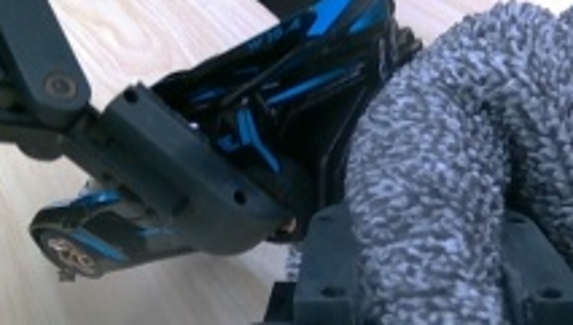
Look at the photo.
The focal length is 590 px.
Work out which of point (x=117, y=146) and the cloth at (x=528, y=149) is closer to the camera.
cloth at (x=528, y=149)
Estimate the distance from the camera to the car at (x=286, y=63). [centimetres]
13
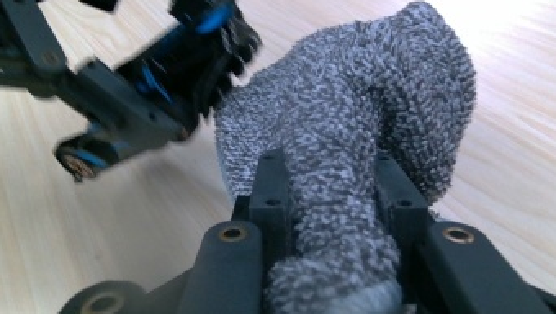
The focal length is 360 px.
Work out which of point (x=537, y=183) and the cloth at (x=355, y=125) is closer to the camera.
cloth at (x=355, y=125)
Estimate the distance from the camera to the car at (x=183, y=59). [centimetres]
17
